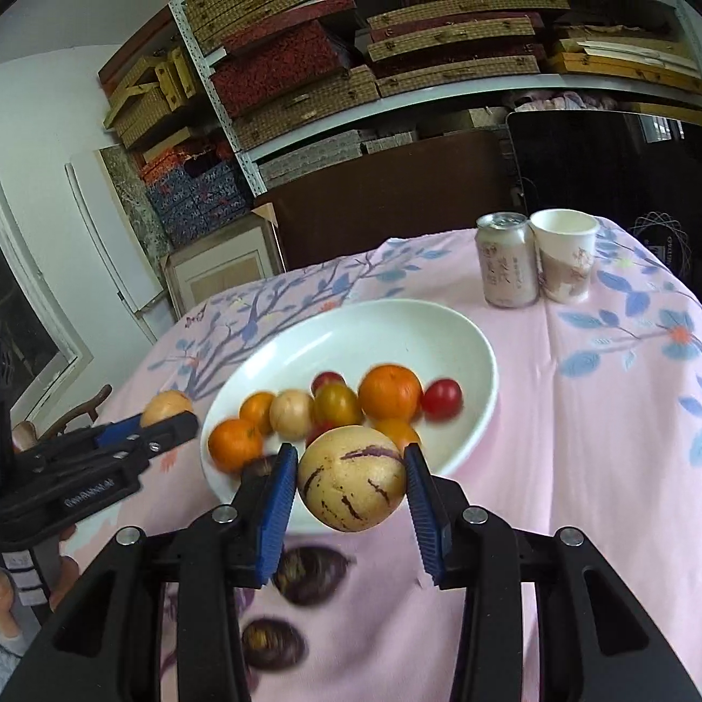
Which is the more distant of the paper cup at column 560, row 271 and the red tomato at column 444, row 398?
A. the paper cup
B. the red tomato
A
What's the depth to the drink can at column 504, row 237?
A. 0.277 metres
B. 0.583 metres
A
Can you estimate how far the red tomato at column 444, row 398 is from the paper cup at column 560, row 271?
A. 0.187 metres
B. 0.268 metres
A
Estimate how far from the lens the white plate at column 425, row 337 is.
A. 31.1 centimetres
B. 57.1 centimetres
A
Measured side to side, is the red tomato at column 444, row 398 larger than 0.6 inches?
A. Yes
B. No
A
